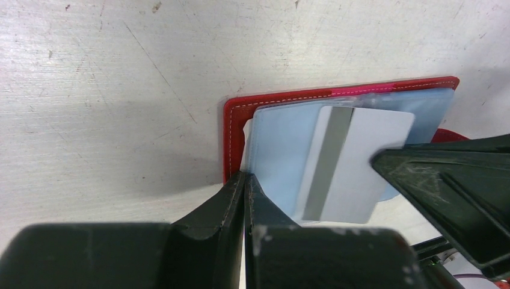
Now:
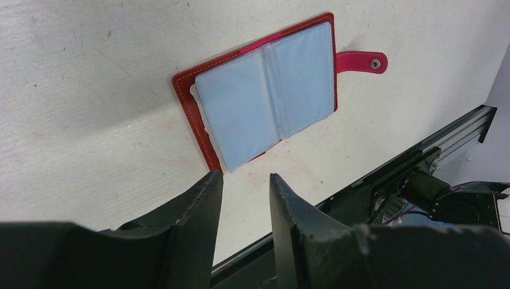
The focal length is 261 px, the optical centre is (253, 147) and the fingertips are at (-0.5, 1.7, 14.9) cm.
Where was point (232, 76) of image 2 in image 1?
[300, 123]
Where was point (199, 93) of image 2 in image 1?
[252, 134]
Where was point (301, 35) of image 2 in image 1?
[415, 97]
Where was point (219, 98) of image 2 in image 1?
[272, 153]
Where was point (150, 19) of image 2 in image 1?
[232, 4]
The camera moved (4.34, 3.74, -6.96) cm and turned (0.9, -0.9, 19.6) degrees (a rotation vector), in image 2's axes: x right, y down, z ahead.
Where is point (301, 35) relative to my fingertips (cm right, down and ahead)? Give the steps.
Match in image 1: (415, 97)
Lens distortion: small
With the camera's turn undone = (415, 97) rotated by (-0.9, 0.9, -19.6) degrees = (394, 48)
Parallax in x = 394 - 301 = 93 px
Pixels from centre = 394 - 253 = 141 px
Depth = (focal length × move right - pixels from centre × move ahead) / parallax = (261 × 4.34 - 141 × (-6.96)) / 93 = (1132.74 - (-981.36)) / 93 = 2114.1 / 93 = 22.7 cm
Right of the camera = (x - centre x) × depth / focal length = (301 - 253) × 22.7 / 261 = 4.2 cm
Down from the camera = (y - centre y) × depth / focal length = (35 - 147) × 22.7 / 261 = -9.7 cm
Offset = (right, down, depth) - fingertips = (4.2, -9.7, 22.7) - (-0.5, 1.7, 14.9) = (4.7, -11.4, 7.8) cm
Between the fingers? no
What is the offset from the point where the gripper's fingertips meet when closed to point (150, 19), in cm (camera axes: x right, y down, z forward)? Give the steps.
Match in image 1: (232, 4)
Lens distortion: small
With the camera's turn undone = (232, 4) rotated by (-0.9, 0.9, -19.6) degrees = (191, 24)
Parallax in x = 191 - 150 = 41 px
Pixels from centre = 191 - 253 = -62 px
Depth = (focal length × move right - pixels from centre × move ahead) / parallax = (261 × 4.34 - (-62) × (-6.96)) / 41 = (1132.74 - 431.52) / 41 = 701.22 / 41 = 17.1 cm
Right of the camera = (x - centre x) × depth / focal length = (150 - 253) × 17.1 / 261 = -6.7 cm
Down from the camera = (y - centre y) × depth / focal length = (19 - 147) × 17.1 / 261 = -8.4 cm
Offset = (right, down, depth) - fingertips = (-6.7, -8.4, 17.1) - (-0.5, 1.7, 14.9) = (-6.2, -10.1, 2.2) cm
Between the fingers? no
